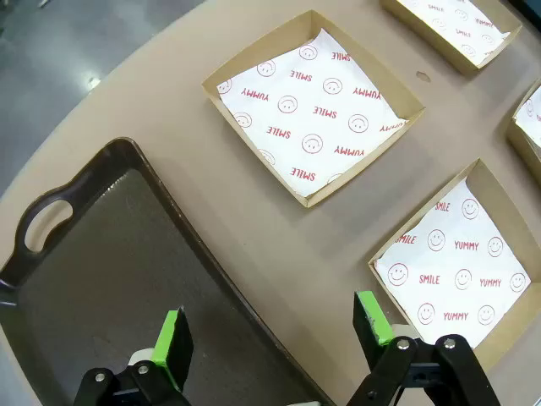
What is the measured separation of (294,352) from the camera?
0.23 meters

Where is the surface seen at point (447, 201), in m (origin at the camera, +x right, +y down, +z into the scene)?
(0.153, -0.004, 0.233)

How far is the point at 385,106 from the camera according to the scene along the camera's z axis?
251 millimetres

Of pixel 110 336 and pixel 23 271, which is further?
pixel 23 271

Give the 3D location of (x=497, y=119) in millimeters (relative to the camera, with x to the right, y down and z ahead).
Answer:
(229, -88, 238)

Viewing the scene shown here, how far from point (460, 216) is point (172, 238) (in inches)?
9.84

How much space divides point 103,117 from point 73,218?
0.11m

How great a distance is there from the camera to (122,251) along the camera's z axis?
0.26 m

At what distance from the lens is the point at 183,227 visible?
24.9 centimetres

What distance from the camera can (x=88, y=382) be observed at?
7.6 cm

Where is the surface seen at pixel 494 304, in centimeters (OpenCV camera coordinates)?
(20.1, 8.8, 21.2)

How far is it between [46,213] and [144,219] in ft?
0.44

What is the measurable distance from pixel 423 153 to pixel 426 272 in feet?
0.34

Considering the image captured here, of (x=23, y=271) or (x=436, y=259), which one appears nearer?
(x=436, y=259)

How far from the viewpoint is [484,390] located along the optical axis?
6.1cm

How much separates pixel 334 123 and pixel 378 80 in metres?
0.06

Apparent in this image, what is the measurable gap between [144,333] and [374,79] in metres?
0.31

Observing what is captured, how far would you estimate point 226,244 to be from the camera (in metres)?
0.25

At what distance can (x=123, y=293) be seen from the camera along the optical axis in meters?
0.25

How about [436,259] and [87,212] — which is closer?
[436,259]

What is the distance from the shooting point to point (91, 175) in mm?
263
